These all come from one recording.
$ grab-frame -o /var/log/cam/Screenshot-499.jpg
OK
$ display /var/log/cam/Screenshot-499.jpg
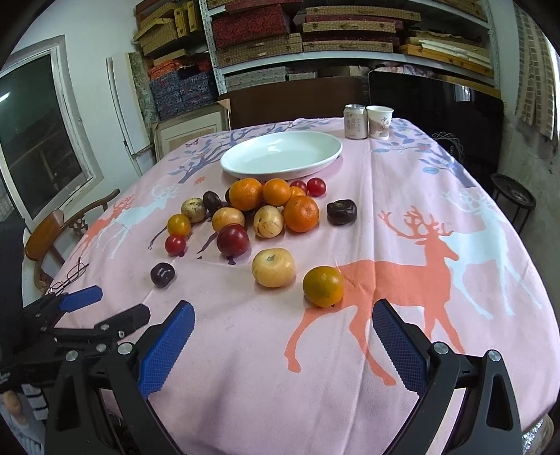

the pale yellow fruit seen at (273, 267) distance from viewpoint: 208 mm
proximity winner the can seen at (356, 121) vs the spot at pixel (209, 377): the spot at pixel (209, 377)
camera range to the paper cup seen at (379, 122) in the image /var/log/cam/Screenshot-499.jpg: 480 mm
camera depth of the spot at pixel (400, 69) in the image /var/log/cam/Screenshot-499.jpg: 926 mm
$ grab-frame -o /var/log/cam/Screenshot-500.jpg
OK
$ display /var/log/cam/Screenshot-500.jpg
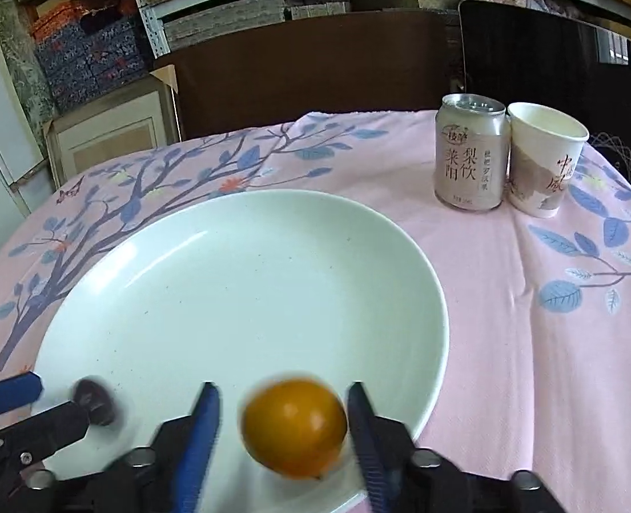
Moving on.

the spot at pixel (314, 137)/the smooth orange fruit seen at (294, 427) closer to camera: the smooth orange fruit seen at (294, 427)
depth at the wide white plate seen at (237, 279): 249 mm
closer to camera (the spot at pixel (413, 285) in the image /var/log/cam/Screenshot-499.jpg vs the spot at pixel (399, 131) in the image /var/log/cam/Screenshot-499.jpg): the spot at pixel (413, 285) in the image /var/log/cam/Screenshot-499.jpg
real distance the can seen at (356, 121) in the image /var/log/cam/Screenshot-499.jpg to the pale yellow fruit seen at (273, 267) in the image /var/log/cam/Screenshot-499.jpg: 476 mm
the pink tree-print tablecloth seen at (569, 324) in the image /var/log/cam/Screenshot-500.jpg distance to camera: 177 mm
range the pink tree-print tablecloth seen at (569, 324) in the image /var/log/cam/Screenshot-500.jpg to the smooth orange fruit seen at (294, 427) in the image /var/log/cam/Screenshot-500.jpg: 184 mm
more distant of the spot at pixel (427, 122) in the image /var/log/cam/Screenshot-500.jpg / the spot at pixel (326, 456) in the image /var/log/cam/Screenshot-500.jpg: the spot at pixel (427, 122) in the image /var/log/cam/Screenshot-500.jpg
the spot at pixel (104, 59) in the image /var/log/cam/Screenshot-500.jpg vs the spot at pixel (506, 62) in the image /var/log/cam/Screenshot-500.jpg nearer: the spot at pixel (506, 62) in the image /var/log/cam/Screenshot-500.jpg
